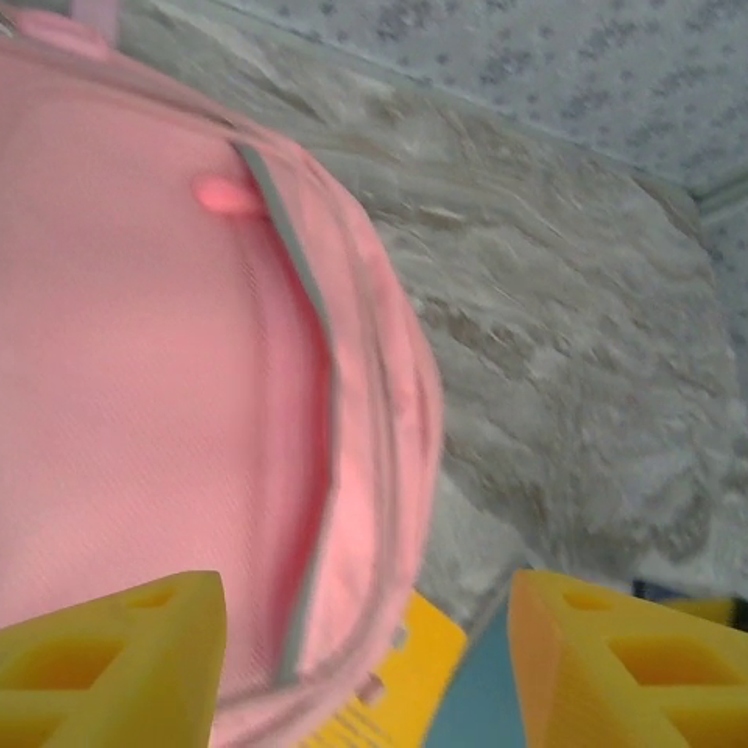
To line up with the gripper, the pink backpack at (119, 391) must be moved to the right in this image.
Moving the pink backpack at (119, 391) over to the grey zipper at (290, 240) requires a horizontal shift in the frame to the right.
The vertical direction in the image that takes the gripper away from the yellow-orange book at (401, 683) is up.
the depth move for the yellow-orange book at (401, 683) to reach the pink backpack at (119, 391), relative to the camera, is closer
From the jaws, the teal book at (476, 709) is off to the right as seen in the photo.
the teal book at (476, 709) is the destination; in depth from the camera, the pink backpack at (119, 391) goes farther
